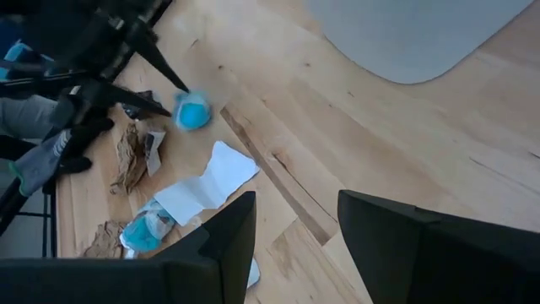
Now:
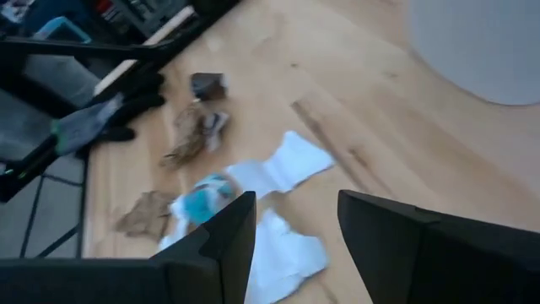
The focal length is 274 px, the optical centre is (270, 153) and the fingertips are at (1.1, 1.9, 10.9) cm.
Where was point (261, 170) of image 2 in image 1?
[196, 186]
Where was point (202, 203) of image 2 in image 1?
[142, 232]
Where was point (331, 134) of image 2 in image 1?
[255, 139]
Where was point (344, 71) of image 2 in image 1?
[265, 67]
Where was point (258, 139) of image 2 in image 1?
[194, 154]
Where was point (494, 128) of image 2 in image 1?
[399, 111]
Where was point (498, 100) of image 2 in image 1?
[399, 80]
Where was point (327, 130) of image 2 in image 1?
[252, 134]
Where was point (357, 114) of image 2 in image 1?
[277, 113]
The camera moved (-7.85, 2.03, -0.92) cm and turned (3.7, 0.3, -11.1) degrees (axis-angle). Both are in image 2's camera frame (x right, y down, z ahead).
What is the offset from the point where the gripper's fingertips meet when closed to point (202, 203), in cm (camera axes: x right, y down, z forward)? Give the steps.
Same point in image 1: (142, 232)
Lens distortion: small
Corrected for the turn = (142, 232) rotated by (-3.7, -0.3, 11.1) degrees = (123, 225)
Disparity in x = 123 - 202 = -79 px
Pixels from centre = 123 - 270 = -147 px
Depth = (focal length · move right - pixels from centre · move ahead) / disparity = (274 · (-7.85) - (-147) · (-0.92)) / (-79) = (-2150.9 - 135.24) / (-79) = -2286.14 / (-79) = 28.9 cm
Right of the camera = (x - centre x) · depth / focal length = (202 - 270) · 28.9 / 274 = -7.2 cm
Down from the camera = (y - centre y) · depth / focal length = (203 - 153) · 28.9 / 274 = 5.3 cm
Offset = (right, down, depth) - fingertips = (-7.2, 5.3, 28.9) - (1.1, 1.9, 10.9) = (-8.3, 3.4, 18.0) cm
Would closing now pinch that exact spot? no
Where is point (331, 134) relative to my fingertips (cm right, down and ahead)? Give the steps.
Same point in image 1: (255, 139)
Lens distortion: small
Corrected for the turn = (255, 139) rotated by (-3.7, -0.3, 11.1) degrees = (255, 154)
Disparity in x = 255 - 331 = -76 px
Pixels from centre = 255 - 270 = -15 px
Depth = (focal length · move right - pixels from centre · move ahead) / disparity = (274 · (-7.85) - (-15) · (-0.92)) / (-76) = (-2150.9 - 13.8) / (-76) = -2164.7 / (-76) = 28.5 cm
Right of the camera = (x - centre x) · depth / focal length = (331 - 270) · 28.5 / 274 = 6.3 cm
Down from the camera = (y - centre y) · depth / focal length = (134 - 153) · 28.5 / 274 = -2.0 cm
Offset = (right, down, depth) - fingertips = (6.3, -2.0, 28.5) - (1.1, 1.9, 10.9) = (5.2, -3.9, 17.6) cm
Would closing now pinch that exact spot? no
